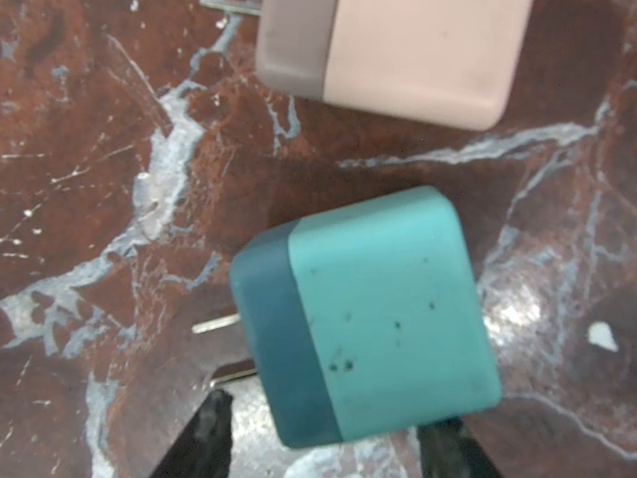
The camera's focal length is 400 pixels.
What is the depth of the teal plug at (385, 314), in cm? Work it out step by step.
Real size ≈ 4.5 cm
Endpoints: (251, 350), (476, 291)
Size in the image = √((476 − 251)² + (350 − 291)²) = 233 px
Depth = focal length × real size / size in the image = 400 × 4.5 / 233 = 7.7 cm
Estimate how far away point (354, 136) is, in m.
0.099
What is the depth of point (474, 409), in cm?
7.7
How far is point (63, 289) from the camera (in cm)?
11.6
